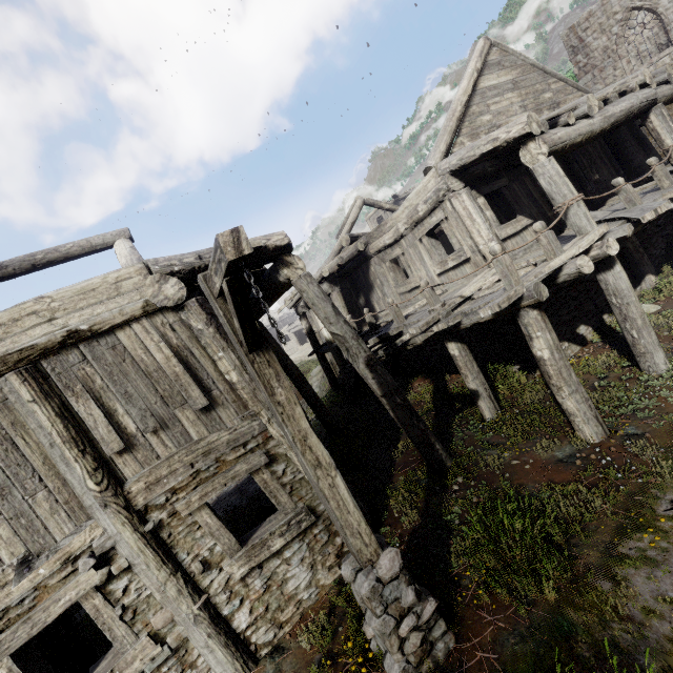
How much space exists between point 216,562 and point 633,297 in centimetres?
844

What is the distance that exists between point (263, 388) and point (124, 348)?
291 cm

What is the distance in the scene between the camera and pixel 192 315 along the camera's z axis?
5375mm

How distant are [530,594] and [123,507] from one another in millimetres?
5097

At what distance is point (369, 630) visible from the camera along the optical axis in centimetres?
394

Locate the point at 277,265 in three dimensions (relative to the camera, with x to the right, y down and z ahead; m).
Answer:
(-1.13, -1.35, 6.38)

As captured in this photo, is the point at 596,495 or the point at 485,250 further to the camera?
the point at 485,250

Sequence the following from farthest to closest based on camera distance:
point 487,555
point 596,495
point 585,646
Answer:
point 596,495
point 487,555
point 585,646

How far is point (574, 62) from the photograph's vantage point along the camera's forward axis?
800 inches

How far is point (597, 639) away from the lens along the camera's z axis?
122 inches

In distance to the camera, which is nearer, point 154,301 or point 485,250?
point 154,301

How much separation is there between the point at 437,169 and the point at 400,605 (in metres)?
8.94

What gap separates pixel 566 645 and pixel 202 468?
469 centimetres

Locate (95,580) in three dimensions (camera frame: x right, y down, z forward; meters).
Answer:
(-3.06, 3.10, 4.26)

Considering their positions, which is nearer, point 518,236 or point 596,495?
point 596,495

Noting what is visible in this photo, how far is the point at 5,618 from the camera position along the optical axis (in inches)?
156

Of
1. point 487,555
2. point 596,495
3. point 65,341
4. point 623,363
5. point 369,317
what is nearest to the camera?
point 487,555

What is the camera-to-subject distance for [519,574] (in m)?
3.85

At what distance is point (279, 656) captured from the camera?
465 centimetres

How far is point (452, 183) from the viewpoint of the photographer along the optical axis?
27.6 ft

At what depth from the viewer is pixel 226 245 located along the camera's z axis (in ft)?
7.34

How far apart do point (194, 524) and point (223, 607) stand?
1.20m

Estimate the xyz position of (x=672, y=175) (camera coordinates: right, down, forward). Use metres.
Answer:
(8.54, -4.10, 8.55)
